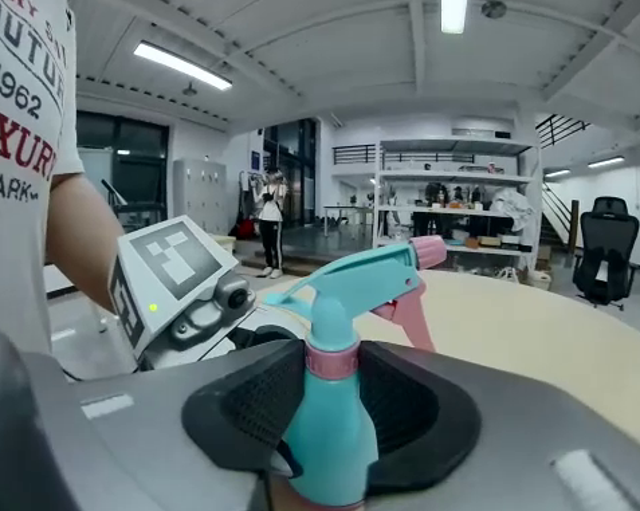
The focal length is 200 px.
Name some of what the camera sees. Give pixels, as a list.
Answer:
- pink collar [332,362]
- pink trigger [409,314]

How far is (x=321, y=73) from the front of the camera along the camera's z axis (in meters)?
2.18

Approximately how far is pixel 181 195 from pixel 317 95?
276.6 cm

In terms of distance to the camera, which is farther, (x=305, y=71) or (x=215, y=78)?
(x=305, y=71)

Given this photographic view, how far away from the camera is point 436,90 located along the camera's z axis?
2.06 metres

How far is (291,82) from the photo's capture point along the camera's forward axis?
241.5cm

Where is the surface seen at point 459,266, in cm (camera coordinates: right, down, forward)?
(199.0, 18.0, 254.2)

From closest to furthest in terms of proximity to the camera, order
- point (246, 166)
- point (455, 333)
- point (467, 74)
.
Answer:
point (455, 333), point (467, 74), point (246, 166)

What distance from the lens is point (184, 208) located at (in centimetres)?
296.3

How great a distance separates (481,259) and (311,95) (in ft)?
12.08

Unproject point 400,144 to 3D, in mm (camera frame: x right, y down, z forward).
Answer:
(1010, -1403, 2226)

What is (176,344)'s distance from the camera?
0.12 meters

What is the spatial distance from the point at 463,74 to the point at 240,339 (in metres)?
3.48

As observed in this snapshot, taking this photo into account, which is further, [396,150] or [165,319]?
[396,150]

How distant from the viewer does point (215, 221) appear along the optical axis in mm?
3541

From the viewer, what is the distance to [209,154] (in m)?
3.56

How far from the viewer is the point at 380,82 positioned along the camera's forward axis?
7.503ft
